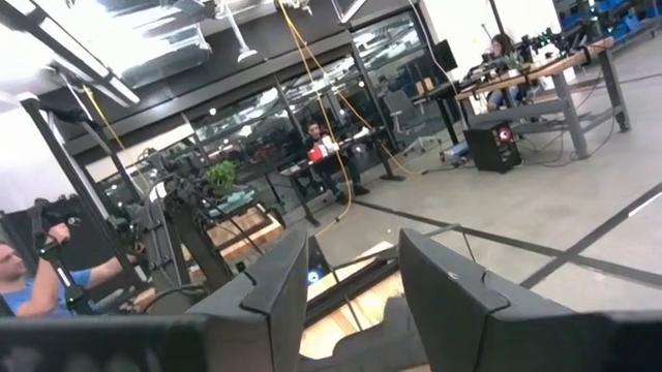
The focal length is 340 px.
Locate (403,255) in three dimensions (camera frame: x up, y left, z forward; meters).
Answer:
(-0.021, -0.022, 0.100)

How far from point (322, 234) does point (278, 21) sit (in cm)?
304.1

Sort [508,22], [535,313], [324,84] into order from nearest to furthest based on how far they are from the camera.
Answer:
[535,313] < [508,22] < [324,84]

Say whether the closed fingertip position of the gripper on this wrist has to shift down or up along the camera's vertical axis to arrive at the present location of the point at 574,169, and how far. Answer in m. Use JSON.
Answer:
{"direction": "up", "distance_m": 0.138}

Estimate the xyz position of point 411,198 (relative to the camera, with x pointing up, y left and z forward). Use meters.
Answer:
(-0.178, -0.988, 4.040)

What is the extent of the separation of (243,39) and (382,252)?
15.048 feet

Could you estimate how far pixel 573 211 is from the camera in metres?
2.291

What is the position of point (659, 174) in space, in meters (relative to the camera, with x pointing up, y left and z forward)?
(0.066, -2.237, 2.260)

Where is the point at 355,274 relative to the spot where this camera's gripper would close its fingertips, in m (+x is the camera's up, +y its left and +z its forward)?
(-0.208, -0.057, 0.736)

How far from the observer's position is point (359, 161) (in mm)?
5159

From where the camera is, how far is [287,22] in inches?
187.83

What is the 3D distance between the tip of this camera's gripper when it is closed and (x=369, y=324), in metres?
0.604

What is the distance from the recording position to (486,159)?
3.647 meters

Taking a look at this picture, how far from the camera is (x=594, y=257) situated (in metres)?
1.803

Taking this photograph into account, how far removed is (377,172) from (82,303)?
4.527m

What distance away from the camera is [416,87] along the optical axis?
4793 mm

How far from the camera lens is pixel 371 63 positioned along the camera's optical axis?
16.428ft

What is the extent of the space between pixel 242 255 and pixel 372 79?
395.3cm

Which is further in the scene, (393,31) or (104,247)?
(393,31)

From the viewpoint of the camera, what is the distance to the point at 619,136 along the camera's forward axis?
305.5 centimetres

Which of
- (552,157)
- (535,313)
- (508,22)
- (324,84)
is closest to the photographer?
(535,313)

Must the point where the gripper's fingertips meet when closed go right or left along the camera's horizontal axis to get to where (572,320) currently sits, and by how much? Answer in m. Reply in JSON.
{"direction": "right", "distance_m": 0.020}

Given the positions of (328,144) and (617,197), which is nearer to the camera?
(617,197)

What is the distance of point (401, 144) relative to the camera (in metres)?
5.319

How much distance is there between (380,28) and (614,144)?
3.340m

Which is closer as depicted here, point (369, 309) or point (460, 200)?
point (369, 309)

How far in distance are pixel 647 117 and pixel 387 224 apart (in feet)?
8.753
